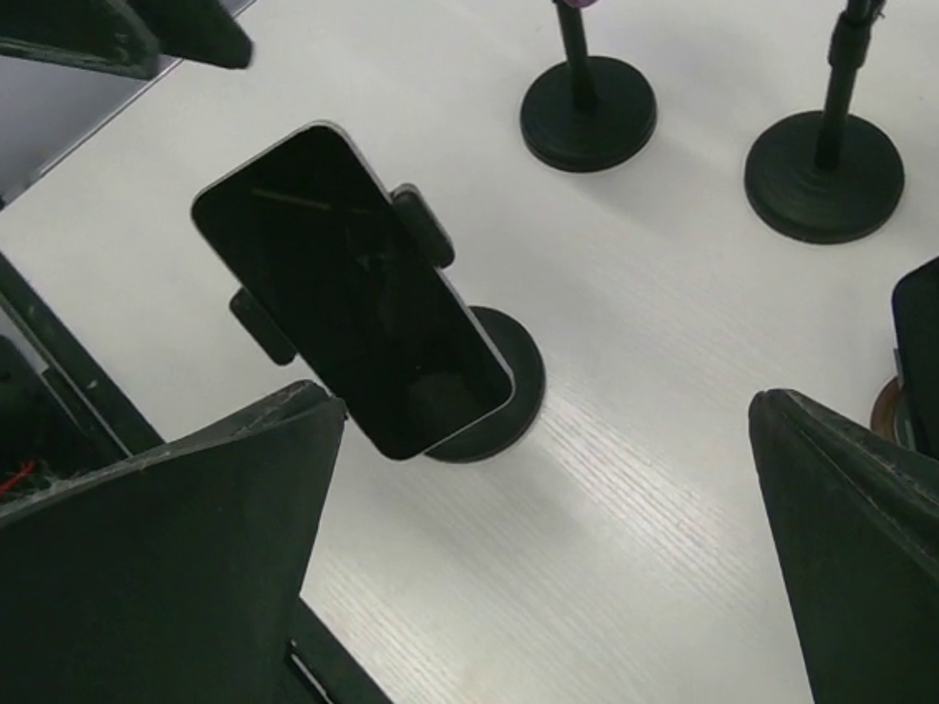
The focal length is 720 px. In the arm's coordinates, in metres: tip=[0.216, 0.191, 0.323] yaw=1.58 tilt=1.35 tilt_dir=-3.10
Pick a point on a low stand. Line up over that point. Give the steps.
Low stand: pixel (822, 161)
Going straight down, the gripper lands at: (640, 574)
Offset right in the image ≈ 0.145 m
Offset up in the image ≈ 0.271 m
Image right, in the arm's axes = (cos(yaw), sin(yaw)) = (cos(1.58), sin(1.58)) = (-0.009, 1.000)
Image up, in the arm's axes = (-sin(yaw), cos(yaw)) = (-1.000, -0.009)
Move = offset right * image right + offset up * image up = 0.145 * (-0.009, 1.000) + 0.271 * (-1.000, -0.009) = (-0.272, 0.143) m
Goal = tip + move = (0.216, 0.191) + (-0.272, 0.143) = (-0.056, 0.334) m
Distance to move = sqrt((-0.272)^2 + 0.143^2) = 0.307 m
Lined up already (within 0.02 m)? 0.307 >= 0.02, so no
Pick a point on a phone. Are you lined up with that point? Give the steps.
Phone: pixel (300, 224)
Going straight down, the gripper lands at: (640, 574)
Offset right in the image ≈ -0.114 m
Offset up in the image ≈ 0.106 m
Image right, in the arm's axes = (cos(yaw), sin(yaw)) = (cos(1.58), sin(1.58)) = (-0.009, 1.000)
Image up, in the arm's axes = (-sin(yaw), cos(yaw)) = (-1.000, -0.009)
Move = offset right * image right + offset up * image up = -0.114 * (-0.009, 1.000) + 0.106 * (-1.000, -0.009) = (-0.105, -0.115) m
Goal = tip + move = (0.216, 0.191) + (-0.105, -0.115) = (0.111, 0.076) m
Distance to move = sqrt((-0.105)^2 + (-0.115)^2) = 0.156 m
Lined up (within 0.02 m)? 0.156 >= 0.02, so no
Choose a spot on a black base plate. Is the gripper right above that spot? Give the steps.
Black base plate: pixel (827, 207)
Going straight down, the gripper lands at: (640, 574)
Offset right in the image ≈ 0.145 m
Offset up in the image ≈ 0.239 m
Image right, in the arm's axes = (cos(yaw), sin(yaw)) = (cos(1.58), sin(1.58)) = (-0.009, 1.000)
Image up, in the arm's axes = (-sin(yaw), cos(yaw)) = (-1.000, -0.009)
Move = offset right * image right + offset up * image up = 0.145 * (-0.009, 1.000) + 0.239 * (-1.000, -0.009) = (-0.240, 0.143) m
Goal = tip + move = (0.216, 0.191) + (-0.240, 0.143) = (-0.024, 0.334) m
Distance to move = sqrt((-0.240)^2 + 0.143^2) = 0.279 m
Lined up (within 0.02 m)? 0.279 >= 0.02, so no
